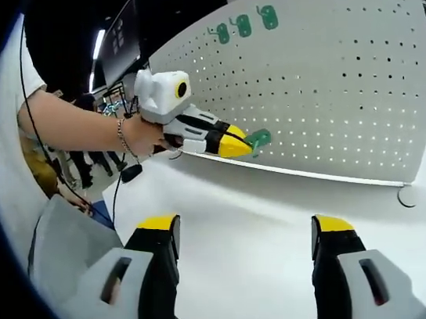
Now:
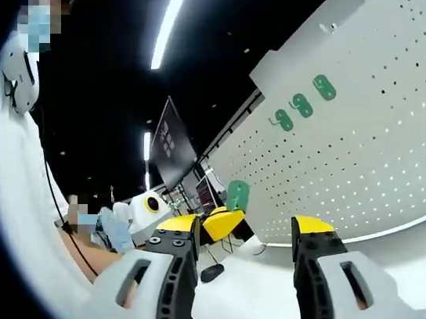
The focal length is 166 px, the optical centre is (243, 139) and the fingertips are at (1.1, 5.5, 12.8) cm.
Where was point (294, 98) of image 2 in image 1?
[238, 17]
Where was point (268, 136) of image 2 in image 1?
[205, 44]
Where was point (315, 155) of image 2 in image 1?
[245, 76]
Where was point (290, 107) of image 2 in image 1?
[230, 23]
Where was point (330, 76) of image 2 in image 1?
[279, 10]
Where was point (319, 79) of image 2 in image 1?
[267, 8]
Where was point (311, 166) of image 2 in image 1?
[235, 82]
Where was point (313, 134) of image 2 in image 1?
[247, 54]
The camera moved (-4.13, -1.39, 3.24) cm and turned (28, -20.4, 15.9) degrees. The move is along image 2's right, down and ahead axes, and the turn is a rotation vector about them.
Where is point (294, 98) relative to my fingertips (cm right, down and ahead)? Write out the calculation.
Same point in image 1: (238, 17)
Lens distortion: too large to triangulate
Depth by eye ≈ 28.0 cm
Right of the camera ≈ 9.1 cm
Down from the camera ≈ -7.3 cm
From the fingertips = (right, down, depth) − fingertips = (9.1, -7.3, 28.0) − (1.1, 5.5, 12.8) = (8.0, -12.8, 15.2) cm
Between the fingers? no
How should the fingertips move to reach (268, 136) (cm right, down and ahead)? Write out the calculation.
Same point in image 1: (205, 44)
Lens distortion: too large to triangulate
Depth by eye ≈ 34.9 cm
Right of the camera ≈ 5.5 cm
Down from the camera ≈ -0.7 cm
From the fingertips = (right, down, depth) − fingertips = (5.5, -0.7, 34.9) − (1.1, 5.5, 12.8) = (4.4, -6.2, 22.1) cm
Between the fingers? no
